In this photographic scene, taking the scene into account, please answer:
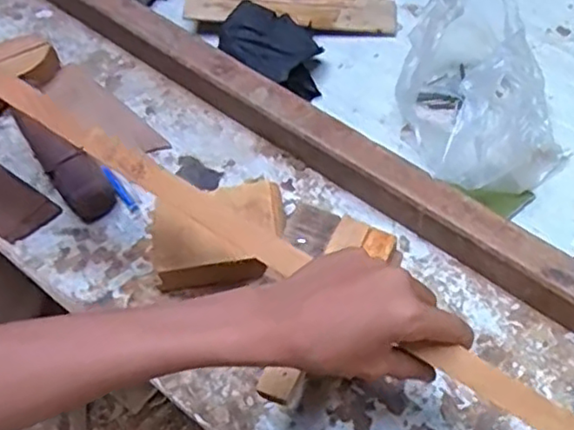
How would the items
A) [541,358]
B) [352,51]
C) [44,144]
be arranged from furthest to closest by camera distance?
[352,51]
[44,144]
[541,358]

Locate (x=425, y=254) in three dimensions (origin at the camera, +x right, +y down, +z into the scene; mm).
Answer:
(120, 34, 544)

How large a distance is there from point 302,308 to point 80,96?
0.421 meters

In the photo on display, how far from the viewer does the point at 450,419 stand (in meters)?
0.472

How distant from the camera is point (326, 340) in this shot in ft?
1.148

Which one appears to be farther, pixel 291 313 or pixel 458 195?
pixel 458 195

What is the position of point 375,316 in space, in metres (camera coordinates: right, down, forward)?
(0.049, 0.056, 0.348)

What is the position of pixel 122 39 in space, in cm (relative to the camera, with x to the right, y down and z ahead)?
(-17.1, -18.3, 69.1)

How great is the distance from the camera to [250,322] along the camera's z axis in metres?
0.349

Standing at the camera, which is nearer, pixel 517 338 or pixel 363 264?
pixel 363 264

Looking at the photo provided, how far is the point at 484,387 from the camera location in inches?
14.84

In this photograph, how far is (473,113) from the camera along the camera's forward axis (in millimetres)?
510

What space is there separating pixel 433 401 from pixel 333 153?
22.2cm

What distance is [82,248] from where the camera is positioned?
58.3 centimetres

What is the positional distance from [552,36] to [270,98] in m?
0.311

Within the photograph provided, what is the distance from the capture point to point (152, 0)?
73.5cm

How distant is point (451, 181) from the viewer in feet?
1.717

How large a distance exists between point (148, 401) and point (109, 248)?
2.447 ft

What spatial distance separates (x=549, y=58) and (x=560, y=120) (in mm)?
78

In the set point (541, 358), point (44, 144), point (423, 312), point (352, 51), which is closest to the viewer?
point (423, 312)

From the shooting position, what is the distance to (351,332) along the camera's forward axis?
0.349 meters

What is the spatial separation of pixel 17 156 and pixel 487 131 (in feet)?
1.453

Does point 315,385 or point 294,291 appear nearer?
point 294,291
